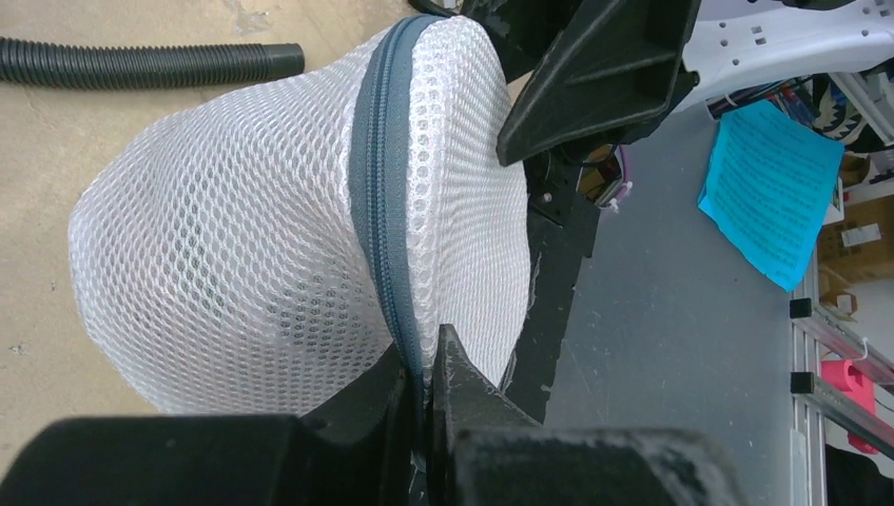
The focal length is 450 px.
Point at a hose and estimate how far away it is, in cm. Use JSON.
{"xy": [41, 63], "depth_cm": 26.1}
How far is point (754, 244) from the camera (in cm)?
63.8
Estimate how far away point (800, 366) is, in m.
0.630
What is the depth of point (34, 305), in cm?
24.9
